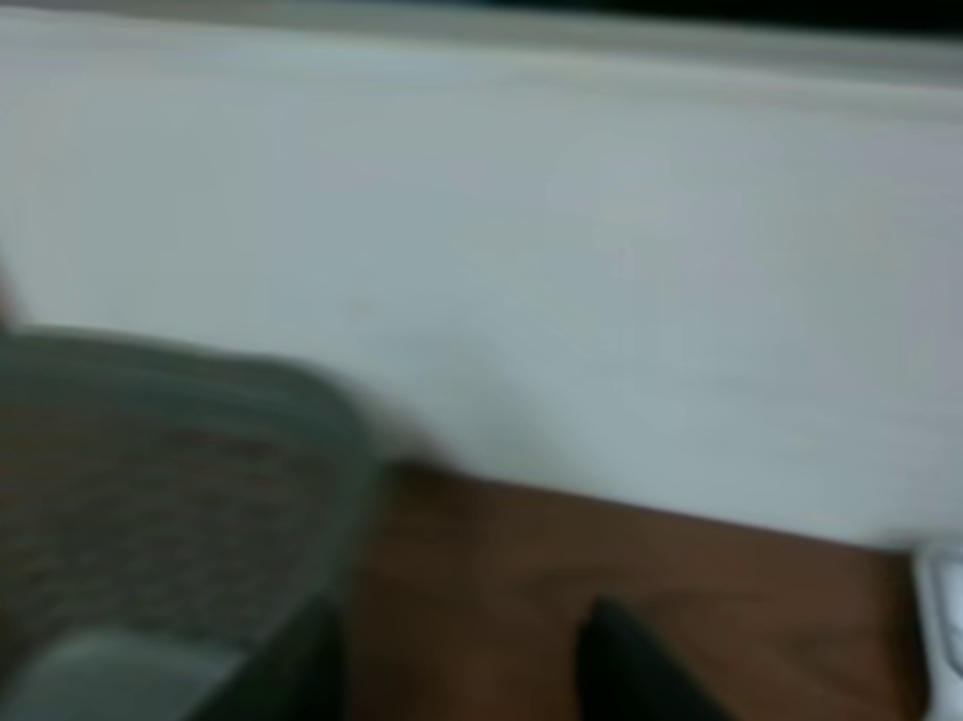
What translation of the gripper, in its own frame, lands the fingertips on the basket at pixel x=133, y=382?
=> left: 160 mm / down: 94 mm / forward: 255 mm
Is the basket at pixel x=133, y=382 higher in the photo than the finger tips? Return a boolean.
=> true
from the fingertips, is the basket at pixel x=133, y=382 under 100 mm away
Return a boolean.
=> false
